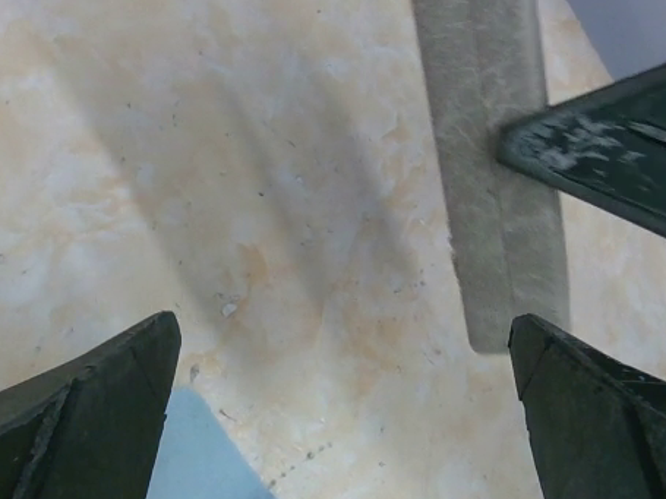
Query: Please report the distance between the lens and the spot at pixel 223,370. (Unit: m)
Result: Roughly 0.257 metres.
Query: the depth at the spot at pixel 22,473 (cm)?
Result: That's 7.9 centimetres.
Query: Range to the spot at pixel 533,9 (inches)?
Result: 6.3 inches.
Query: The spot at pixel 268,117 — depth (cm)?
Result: 31.1 centimetres or so.
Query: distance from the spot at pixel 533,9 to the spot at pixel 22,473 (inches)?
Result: roughly 6.3 inches
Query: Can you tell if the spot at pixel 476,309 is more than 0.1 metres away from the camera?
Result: Yep.
